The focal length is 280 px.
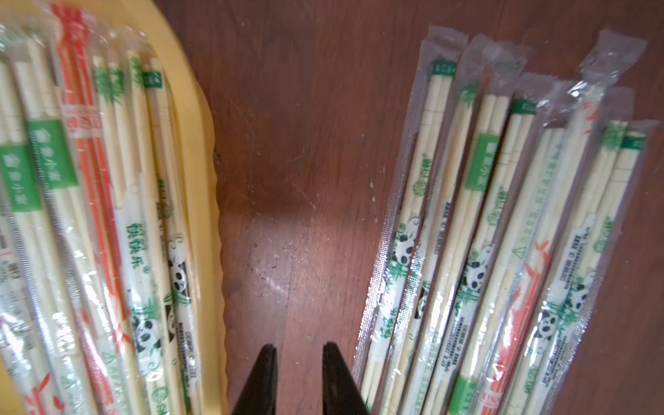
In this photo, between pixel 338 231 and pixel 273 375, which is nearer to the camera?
pixel 273 375

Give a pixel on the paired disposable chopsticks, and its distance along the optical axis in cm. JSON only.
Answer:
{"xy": [92, 218], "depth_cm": 11.0}

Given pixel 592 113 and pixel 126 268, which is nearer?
pixel 126 268

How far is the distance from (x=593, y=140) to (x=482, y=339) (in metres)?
0.123

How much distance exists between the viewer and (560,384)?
0.204m

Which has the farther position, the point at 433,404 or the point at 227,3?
the point at 433,404

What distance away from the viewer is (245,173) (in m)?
0.135

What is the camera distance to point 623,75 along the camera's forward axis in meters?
0.161

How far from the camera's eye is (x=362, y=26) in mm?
131

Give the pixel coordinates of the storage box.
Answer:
[208, 184]

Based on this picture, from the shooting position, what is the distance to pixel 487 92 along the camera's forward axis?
0.149 m

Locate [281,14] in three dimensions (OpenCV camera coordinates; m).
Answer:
(-0.023, -0.082, 0.123)

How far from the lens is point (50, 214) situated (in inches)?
4.24

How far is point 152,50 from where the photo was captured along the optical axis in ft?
0.355

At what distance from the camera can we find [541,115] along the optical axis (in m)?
0.158

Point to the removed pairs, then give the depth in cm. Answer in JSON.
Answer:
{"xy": [482, 251], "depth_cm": 16.5}

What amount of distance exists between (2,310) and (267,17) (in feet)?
0.575

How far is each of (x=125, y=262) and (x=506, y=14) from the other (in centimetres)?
20.9

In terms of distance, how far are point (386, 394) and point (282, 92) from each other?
0.178 meters

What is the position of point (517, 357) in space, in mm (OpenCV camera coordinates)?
(118, 90, 191)
